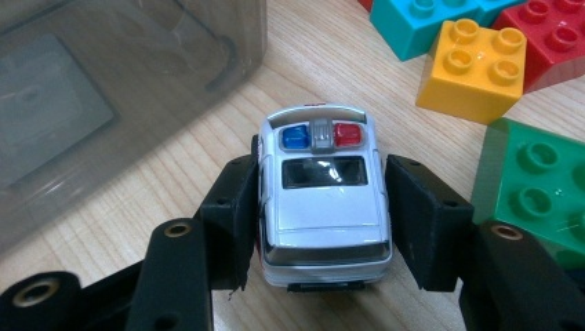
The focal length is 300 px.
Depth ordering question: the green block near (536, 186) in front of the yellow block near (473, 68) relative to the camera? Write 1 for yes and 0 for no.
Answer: 1
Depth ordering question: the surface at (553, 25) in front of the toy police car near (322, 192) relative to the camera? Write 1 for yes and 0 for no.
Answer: 0
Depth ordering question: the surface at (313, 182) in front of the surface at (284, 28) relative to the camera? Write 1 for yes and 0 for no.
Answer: 1
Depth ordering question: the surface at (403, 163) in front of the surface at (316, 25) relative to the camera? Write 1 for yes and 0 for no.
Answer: 1
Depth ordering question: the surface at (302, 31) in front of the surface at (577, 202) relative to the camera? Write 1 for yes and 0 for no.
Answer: 0
